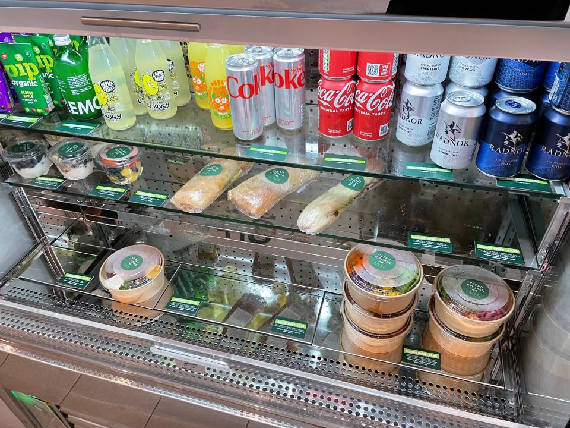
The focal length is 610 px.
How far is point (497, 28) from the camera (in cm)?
76.9
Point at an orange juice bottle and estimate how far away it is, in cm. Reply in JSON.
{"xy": [218, 85], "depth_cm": 105.4}
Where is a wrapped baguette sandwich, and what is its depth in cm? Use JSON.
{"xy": [269, 189], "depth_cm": 115.6}
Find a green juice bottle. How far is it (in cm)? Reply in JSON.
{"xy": [75, 81], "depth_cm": 109.5}
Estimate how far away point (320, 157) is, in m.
1.044
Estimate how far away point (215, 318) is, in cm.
131.3
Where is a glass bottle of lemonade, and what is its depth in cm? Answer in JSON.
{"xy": [110, 85], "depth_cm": 107.7}
